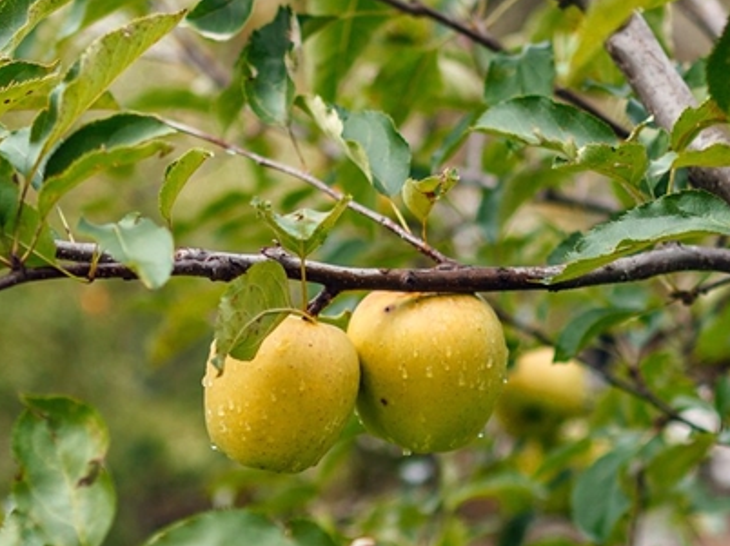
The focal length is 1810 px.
Looking at this photo, what's the depth of the apple cluster at (367,372)? A rough figure will do. -> About 0.91 m.
Does the spot at (249,530) lie farther from the camera than the spot at (382,410)? Yes or no? -> no
Can you tell how far the spot at (78,499) is from the camera? A rough figure will do. -> I'd say 0.74 m.
I want to know how far the apple cluster at (367,372) is from the spot at (78,499). A rough figure will do. -> Somewhere around 0.21 m.
What's the camera's distance to the spot at (438,327)? A rough figure will do. -> 0.88 m.
